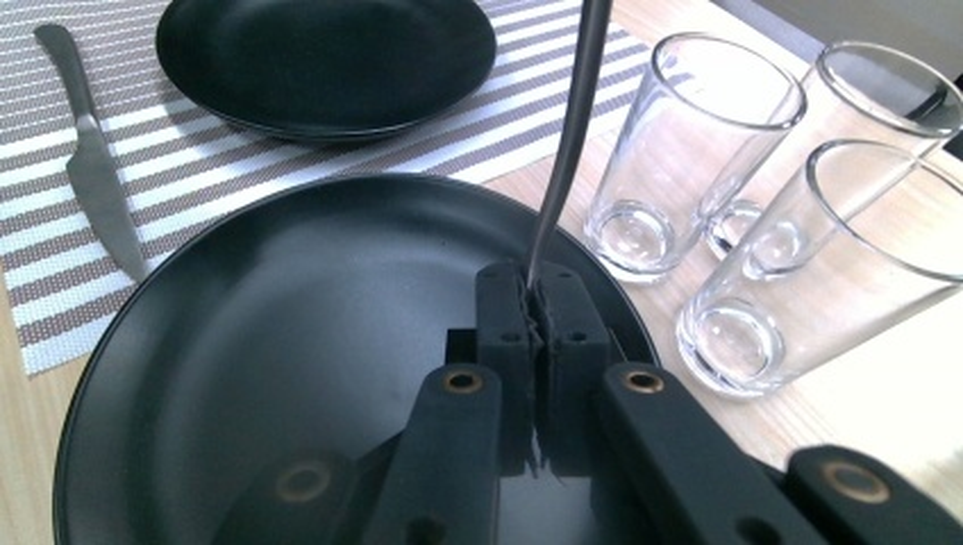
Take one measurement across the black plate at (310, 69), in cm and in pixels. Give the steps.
True size ~ 19.1 cm
Opposite edges: (164, 70), (489, 70)
Size in pixels = 489 - 164 = 325 px
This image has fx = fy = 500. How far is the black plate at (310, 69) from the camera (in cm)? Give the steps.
Distance = focal length * true size / size in pixels = 500 * 19.1 / 325 = 29.4 cm
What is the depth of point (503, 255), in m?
0.236
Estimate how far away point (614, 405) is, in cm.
6.8
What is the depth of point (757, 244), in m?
0.187
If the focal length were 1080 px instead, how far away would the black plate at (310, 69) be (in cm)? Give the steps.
Distance = focal length * true size / size in pixels = 1080 * 19.1 / 325 = 63.5 cm
